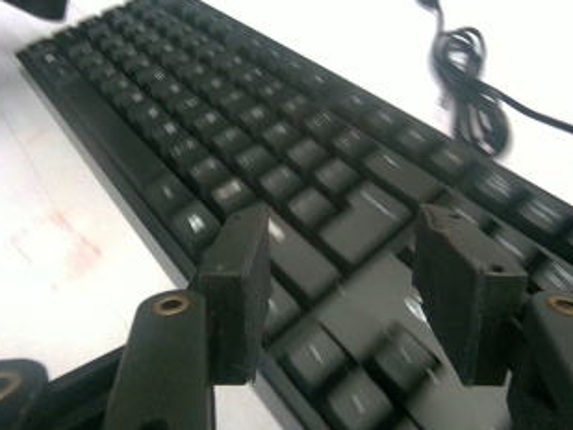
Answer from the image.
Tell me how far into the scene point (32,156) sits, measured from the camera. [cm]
approx. 23.5 centimetres

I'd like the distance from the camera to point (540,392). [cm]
approx. 6.3 centimetres

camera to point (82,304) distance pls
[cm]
approx. 16.9 centimetres

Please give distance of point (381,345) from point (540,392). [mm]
approx. 65 millimetres

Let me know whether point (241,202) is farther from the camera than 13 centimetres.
yep

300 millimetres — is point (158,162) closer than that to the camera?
yep

